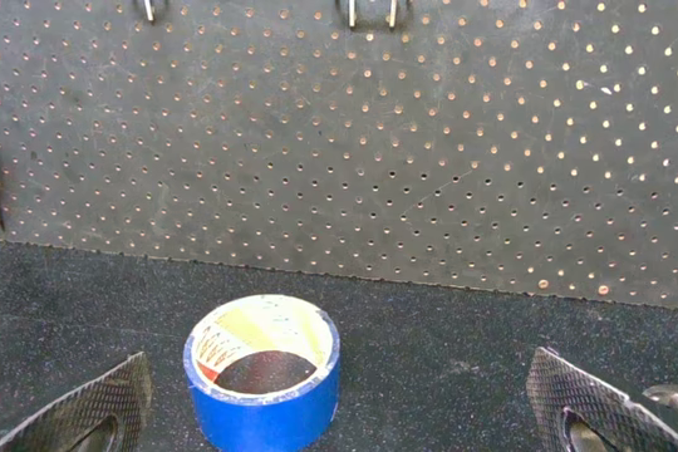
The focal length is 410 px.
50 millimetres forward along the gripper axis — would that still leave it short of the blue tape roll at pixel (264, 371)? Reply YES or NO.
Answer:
YES
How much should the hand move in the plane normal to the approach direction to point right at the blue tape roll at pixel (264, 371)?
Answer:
To line the gripper up with the blue tape roll at pixel (264, 371) in its own frame, it should move 5.5 centimetres left and 14.3 centimetres down.
